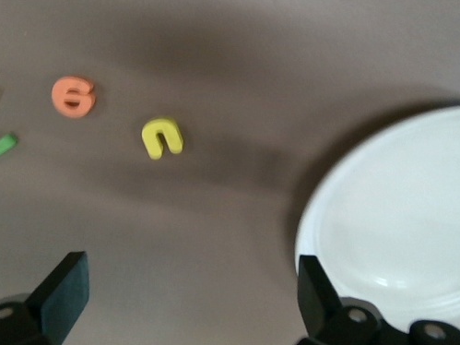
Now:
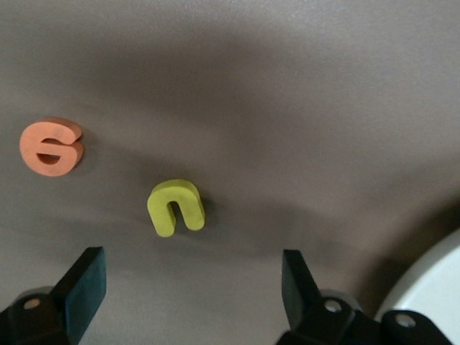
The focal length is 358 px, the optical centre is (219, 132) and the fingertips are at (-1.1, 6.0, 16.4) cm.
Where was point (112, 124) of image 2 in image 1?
[115, 78]
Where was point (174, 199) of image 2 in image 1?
[161, 131]
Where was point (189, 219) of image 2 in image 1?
[172, 146]
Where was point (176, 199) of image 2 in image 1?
[162, 131]
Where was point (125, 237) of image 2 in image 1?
[127, 160]
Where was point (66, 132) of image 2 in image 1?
[83, 85]
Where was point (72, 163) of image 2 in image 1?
[88, 108]
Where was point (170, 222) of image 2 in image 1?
[158, 147]
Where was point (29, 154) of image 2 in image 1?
[58, 102]
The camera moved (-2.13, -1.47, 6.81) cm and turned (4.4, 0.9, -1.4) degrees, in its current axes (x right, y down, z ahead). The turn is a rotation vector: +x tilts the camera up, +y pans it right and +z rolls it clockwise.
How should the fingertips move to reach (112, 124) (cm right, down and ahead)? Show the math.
Same point in image 1: (115, 78)
Lens distortion: small
Without the rotation = (115, 78) rotated by (-4.4, -0.9, 1.4) degrees = (111, 103)
Parallax in y = 103 − 124 = -21 px
Pixels from centre = 103 − 132 = -29 px
Depth = (focal length × move down − pixels from centre × move ahead) / parallax = (358 × (-1.47) − (-29) × 6.81) / (-21) = (-526.26 − (-197.49)) / (-21) = -328.77 / (-21) = 15.7 cm
Right of the camera = (x − centre x) × depth / focal length = (112 − 219) × 15.7 / 358 = -4.7 cm
Down from the camera = (y − centre y) × depth / focal length = (124 − 132) × 15.7 / 358 = -0.4 cm
From the fingertips = (right, down, depth) − fingertips = (-4.7, -0.4, 15.7) − (-1.1, 6.0, 16.4) = (-3.6, -6.4, -0.7) cm
Would the fingertips close on that exact spot? no
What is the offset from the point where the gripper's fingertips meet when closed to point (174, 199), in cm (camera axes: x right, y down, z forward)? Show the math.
Same point in image 1: (161, 131)
Lens distortion: small
Without the rotation = (161, 131) rotated by (-4.4, -0.9, 1.4) degrees = (155, 157)
Parallax in y = 157 − 199 = -42 px
Pixels from centre = 157 − 132 = 25 px
Depth = (focal length × move down − pixels from centre × move ahead) / parallax = (358 × (-1.47) − 25 × 6.81) / (-42) = (-526.26 − 170.25) / (-42) = -696.51 / (-42) = 16.6 cm
Right of the camera = (x − centre x) × depth / focal length = (174 − 219) × 16.6 / 358 = -2.1 cm
Down from the camera = (y − centre y) × depth / focal length = (199 − 132) × 16.6 / 358 = 3.1 cm
From the fingertips = (right, down, depth) − fingertips = (-2.1, 3.1, 16.6) − (-1.1, 6.0, 16.4) = (-1.0, -2.9, 0.2) cm
Would the fingertips close on that exact spot? no
